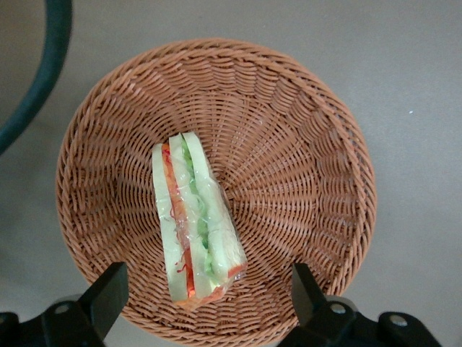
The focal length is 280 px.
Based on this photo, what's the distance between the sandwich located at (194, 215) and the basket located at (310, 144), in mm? 134 mm.
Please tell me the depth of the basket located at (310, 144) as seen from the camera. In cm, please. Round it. 27 cm.
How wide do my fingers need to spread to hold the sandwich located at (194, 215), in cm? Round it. 6 cm.
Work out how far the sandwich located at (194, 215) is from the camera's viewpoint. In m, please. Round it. 0.22 m.
